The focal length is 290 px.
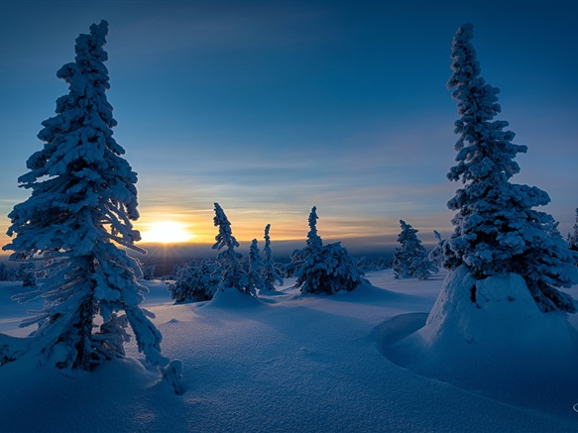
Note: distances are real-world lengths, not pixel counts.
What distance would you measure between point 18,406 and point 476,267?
1101 centimetres

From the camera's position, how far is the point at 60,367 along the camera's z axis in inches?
261

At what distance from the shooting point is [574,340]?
23.3 feet

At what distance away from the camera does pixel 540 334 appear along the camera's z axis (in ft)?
23.2

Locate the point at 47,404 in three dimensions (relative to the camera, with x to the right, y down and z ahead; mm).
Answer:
(-4537, 3578, 5901)

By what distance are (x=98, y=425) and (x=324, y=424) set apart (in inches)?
157

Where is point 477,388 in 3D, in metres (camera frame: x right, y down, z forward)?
(4.35, 3.97, 6.41)

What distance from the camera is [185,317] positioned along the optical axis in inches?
679

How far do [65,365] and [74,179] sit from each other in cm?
414

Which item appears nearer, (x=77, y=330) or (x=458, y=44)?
(x=77, y=330)

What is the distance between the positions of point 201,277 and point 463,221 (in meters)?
26.2

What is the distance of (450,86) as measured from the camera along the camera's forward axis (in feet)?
31.0

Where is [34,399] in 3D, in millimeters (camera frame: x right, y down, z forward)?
(-4790, 3491, 5932)

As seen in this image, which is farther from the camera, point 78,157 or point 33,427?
point 78,157

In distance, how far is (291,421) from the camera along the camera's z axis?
210 inches

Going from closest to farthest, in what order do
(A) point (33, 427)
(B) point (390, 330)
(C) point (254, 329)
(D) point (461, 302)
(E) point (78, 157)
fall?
1. (A) point (33, 427)
2. (E) point (78, 157)
3. (D) point (461, 302)
4. (B) point (390, 330)
5. (C) point (254, 329)

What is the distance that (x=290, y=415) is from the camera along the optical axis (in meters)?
5.52

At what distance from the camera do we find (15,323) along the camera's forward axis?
19.2m

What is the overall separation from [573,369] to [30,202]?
12.9 metres

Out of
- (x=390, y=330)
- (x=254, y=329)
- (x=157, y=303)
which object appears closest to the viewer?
(x=390, y=330)

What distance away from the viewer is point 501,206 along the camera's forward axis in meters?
8.24

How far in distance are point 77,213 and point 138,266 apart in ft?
5.90

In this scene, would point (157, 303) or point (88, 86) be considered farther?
point (157, 303)
